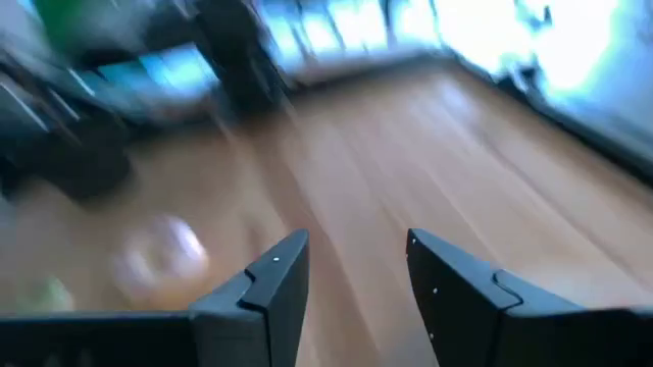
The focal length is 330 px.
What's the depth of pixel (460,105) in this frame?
0.481 metres
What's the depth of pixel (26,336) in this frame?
0.034 metres
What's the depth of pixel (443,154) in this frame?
0.413 metres
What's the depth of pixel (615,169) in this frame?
0.351 metres
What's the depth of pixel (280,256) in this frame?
0.082 metres
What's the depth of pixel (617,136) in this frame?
0.377 metres
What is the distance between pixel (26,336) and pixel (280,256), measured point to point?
0.052 metres
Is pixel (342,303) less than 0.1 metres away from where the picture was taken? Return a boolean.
False
